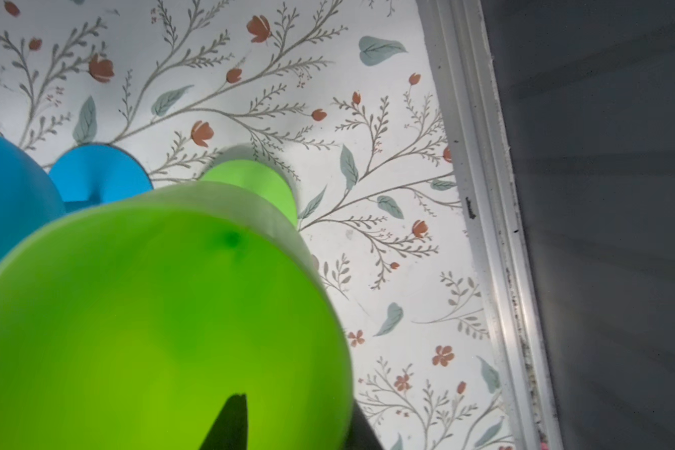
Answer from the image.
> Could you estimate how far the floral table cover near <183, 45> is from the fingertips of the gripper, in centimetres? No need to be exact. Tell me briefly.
My estimate: 22 cm.
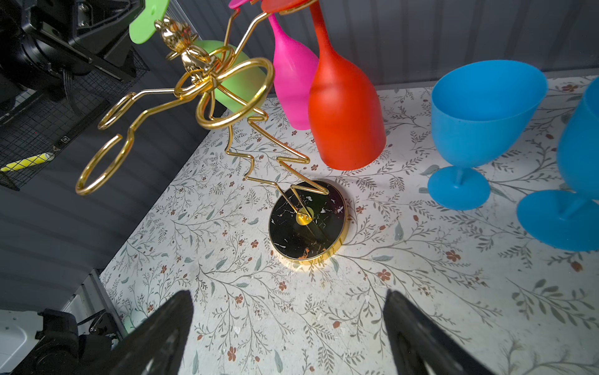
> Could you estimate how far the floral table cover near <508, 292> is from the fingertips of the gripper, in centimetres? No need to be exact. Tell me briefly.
My estimate: 30 cm.
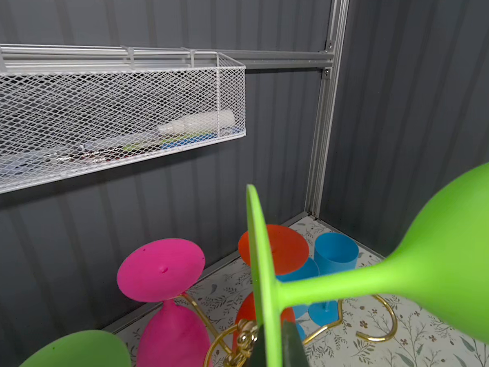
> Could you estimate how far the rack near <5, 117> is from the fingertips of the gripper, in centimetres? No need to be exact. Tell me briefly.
My estimate: 34 cm.
